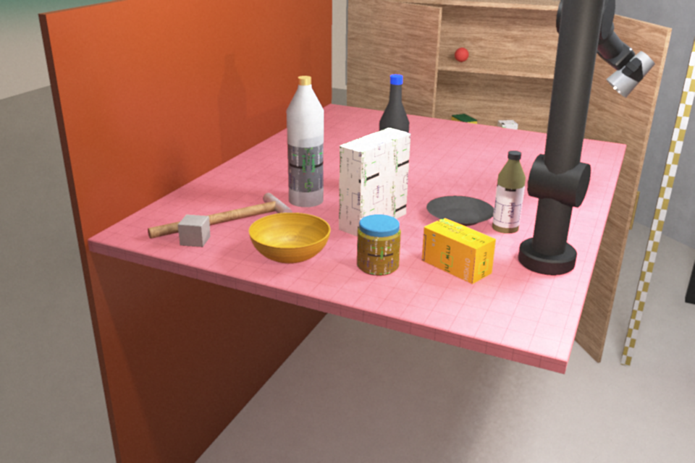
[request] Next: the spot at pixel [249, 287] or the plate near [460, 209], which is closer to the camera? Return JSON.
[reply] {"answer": "spot at pixel [249, 287]"}
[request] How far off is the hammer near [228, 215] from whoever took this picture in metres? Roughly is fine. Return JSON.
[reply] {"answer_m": 1.6}
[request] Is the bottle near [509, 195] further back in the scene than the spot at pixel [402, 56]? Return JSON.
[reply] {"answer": false}
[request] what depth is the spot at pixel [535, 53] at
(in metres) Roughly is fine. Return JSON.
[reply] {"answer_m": 2.7}
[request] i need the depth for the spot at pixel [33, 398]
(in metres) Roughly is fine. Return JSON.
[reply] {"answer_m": 2.4}
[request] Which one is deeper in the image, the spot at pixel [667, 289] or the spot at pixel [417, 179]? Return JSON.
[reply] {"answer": "spot at pixel [667, 289]"}
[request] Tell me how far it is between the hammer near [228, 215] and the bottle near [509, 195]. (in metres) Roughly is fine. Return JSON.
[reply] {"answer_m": 0.6}
